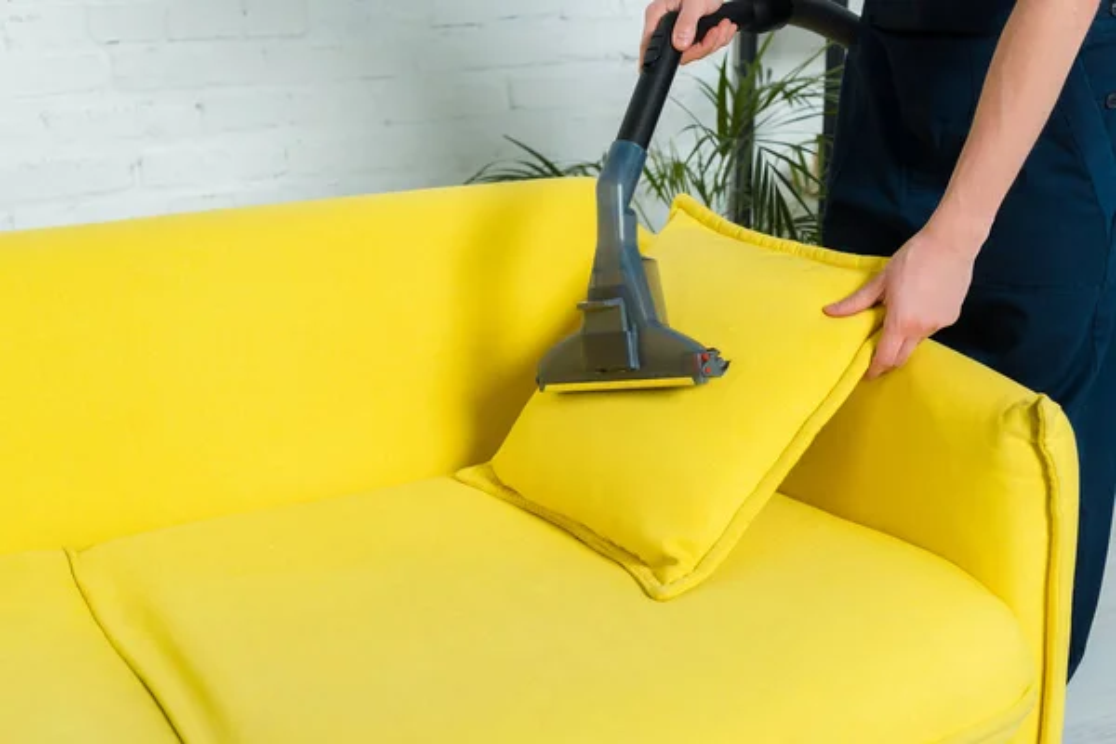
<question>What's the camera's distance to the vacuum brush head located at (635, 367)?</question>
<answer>Around 210.5 centimeters.</answer>
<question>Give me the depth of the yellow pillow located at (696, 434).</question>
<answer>Around 206.4 centimeters.</answer>
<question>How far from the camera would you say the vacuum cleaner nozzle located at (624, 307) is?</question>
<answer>Around 210.2 centimeters.</answer>
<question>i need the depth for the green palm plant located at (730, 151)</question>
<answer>Around 323.5 centimeters.</answer>
